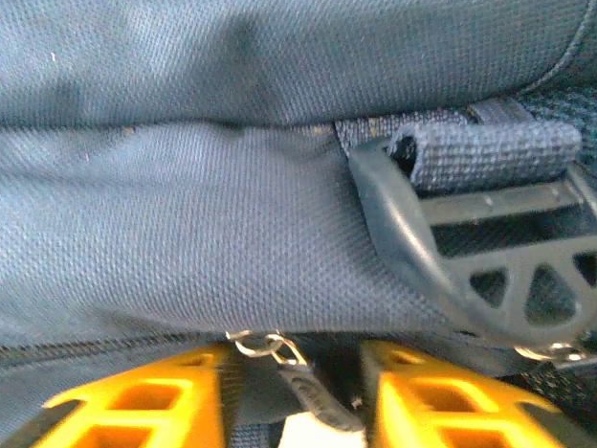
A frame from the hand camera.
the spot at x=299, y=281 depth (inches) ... 3
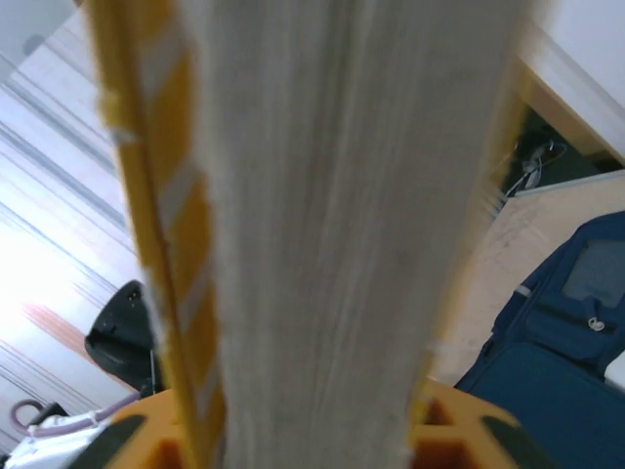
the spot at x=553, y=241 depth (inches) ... 25
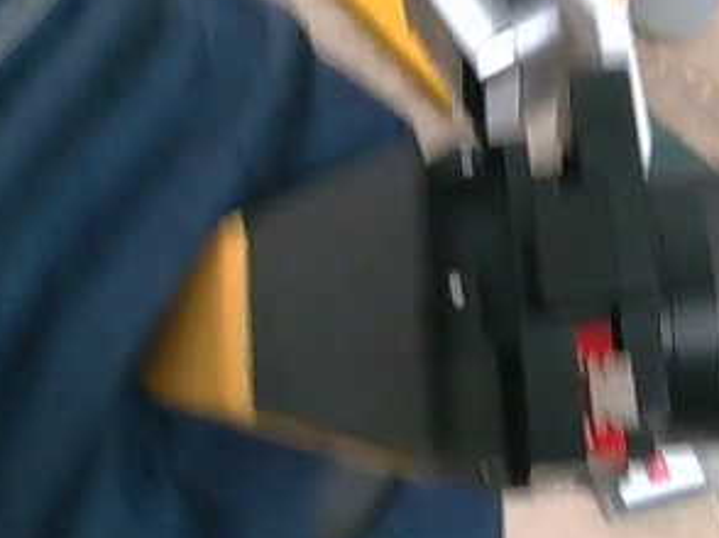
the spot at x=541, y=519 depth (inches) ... 16
